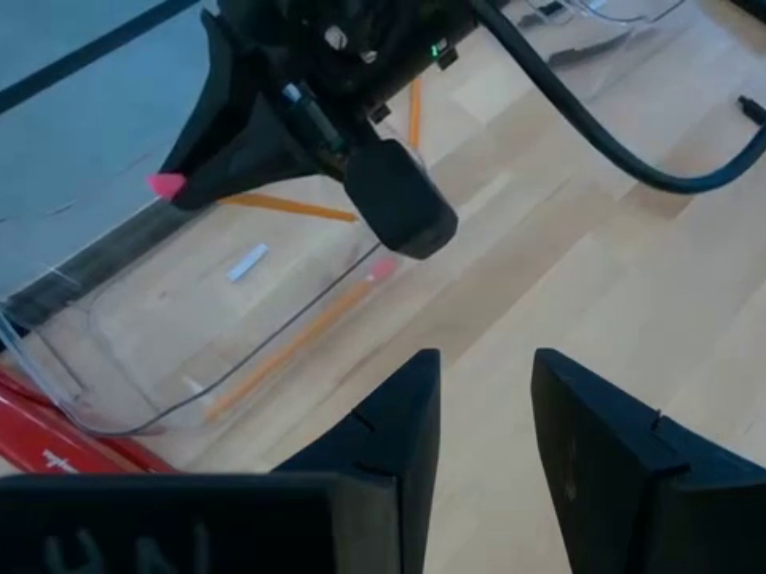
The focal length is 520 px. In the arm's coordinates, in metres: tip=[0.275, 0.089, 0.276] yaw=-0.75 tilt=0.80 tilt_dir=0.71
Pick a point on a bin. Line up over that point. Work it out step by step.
Bin: at (75, 345)
Spot straight below the gripper: (407, 489)
Gap right in the picture ≈ -0.255 m
Gap up in the picture ≈ 0.099 m
Picture right, in the arm's axes = (cos(yaw), sin(yaw)) = (cos(-0.75), sin(-0.75)) = (0.732, -0.682)
Picture up, in the arm's axes = (-sin(yaw), cos(yaw)) = (0.682, 0.732)
Move = gap right × picture right + gap up × picture up = -0.255 × (0.732, -0.682) + 0.099 × (0.682, 0.732) = (-0.119, 0.246) m
Target = tip + move = (0.275, 0.089) + (-0.119, 0.246) = (0.156, 0.335) m
Length of the move = √((-0.119)² + 0.246²) = 0.273 m
Lined up already (within 0.02 m)? 0.273 ≥ 0.02, so no
